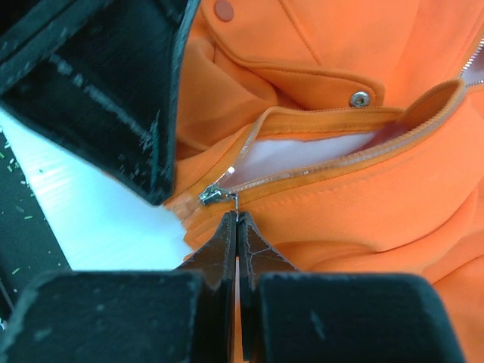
Question: How far must the jaws travel forward to reach the level of the slider? Reply in plain English. If it isn't there, say "NOT_FOUND".
Answer: The slider is 0.006 m ahead.

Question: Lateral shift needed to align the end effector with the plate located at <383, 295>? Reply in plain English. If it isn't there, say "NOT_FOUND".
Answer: NOT_FOUND

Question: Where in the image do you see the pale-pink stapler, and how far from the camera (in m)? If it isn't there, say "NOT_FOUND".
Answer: NOT_FOUND

